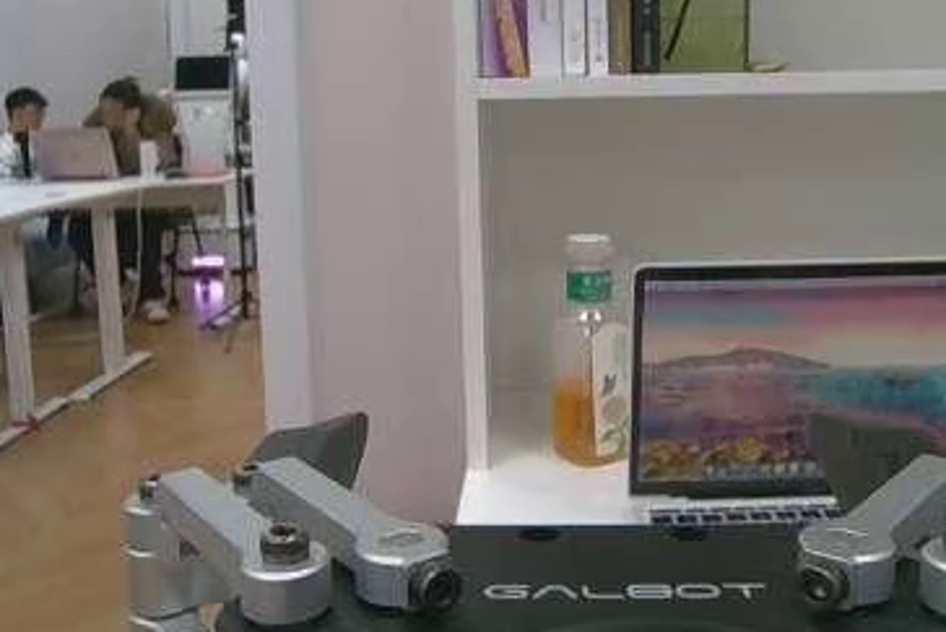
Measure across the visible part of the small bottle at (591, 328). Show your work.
True size ≈ 20.3 cm
Edges: (591, 235), (591, 464)
Size in pixels = 464 - 235 = 229 px
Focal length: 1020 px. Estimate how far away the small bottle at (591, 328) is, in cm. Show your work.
Distance = focal length * true size / size in pixels = 1020 * 20.3 / 229 = 90.4 cm
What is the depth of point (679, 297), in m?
0.741
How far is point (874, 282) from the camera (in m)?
0.741
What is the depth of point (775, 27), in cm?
109.6
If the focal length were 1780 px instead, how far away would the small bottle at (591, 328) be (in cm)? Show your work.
Distance = focal length * true size / size in pixels = 1780 * 20.3 / 229 = 157.8 cm
